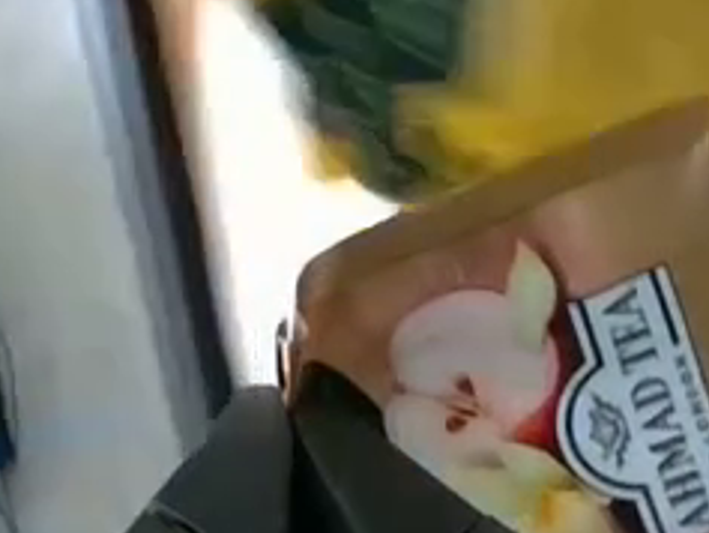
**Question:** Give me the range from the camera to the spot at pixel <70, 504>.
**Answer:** I'd say 2.405 m.

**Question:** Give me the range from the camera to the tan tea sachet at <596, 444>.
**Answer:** I'd say 0.107 m.

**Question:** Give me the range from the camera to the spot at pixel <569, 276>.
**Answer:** I'd say 0.106 m.

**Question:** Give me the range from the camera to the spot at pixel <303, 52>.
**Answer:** I'd say 0.139 m.

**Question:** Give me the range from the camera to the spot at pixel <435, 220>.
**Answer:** I'd say 0.103 m.

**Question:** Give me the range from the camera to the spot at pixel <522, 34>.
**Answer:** I'd say 0.134 m.

